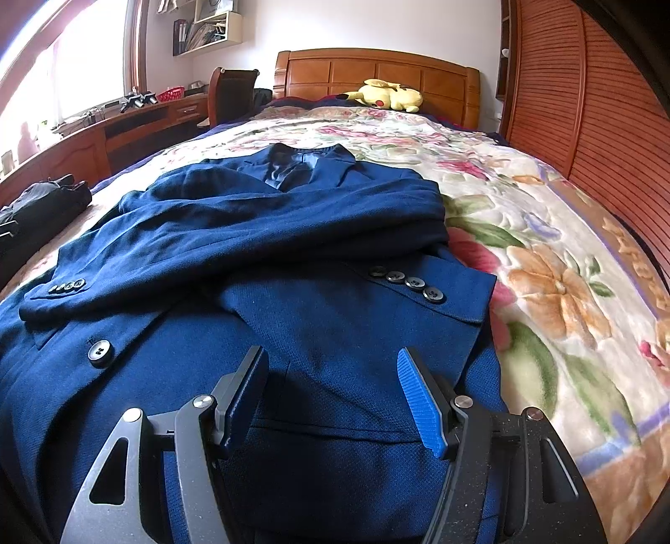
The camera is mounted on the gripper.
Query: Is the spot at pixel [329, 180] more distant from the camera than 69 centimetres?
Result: no
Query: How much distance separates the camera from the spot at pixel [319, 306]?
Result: 14.6 centimetres
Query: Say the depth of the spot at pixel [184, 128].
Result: 126.6 centimetres
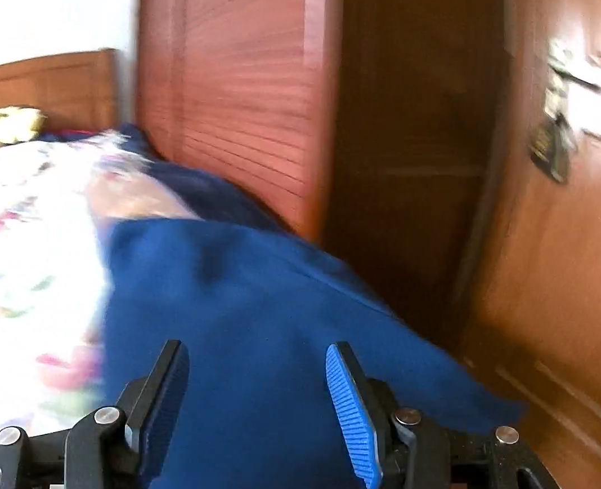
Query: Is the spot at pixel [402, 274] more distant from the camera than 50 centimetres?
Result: yes
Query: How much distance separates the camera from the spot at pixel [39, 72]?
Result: 130.0 centimetres
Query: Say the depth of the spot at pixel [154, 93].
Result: 113.5 centimetres
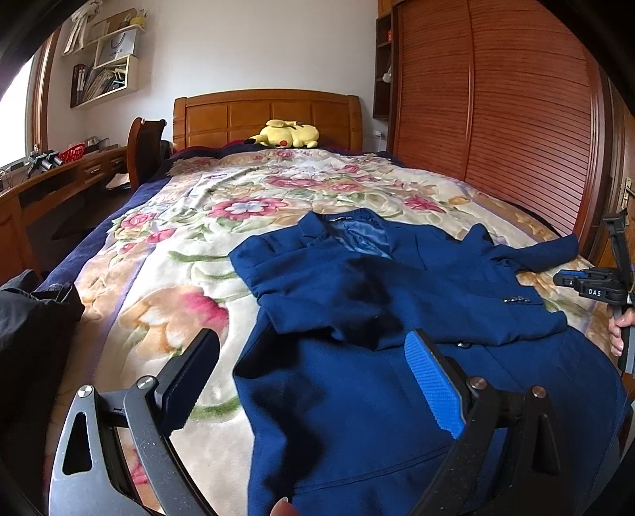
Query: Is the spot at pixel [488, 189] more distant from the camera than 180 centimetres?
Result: no
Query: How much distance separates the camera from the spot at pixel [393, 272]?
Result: 31.6 centimetres
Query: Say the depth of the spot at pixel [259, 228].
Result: 48.6 centimetres
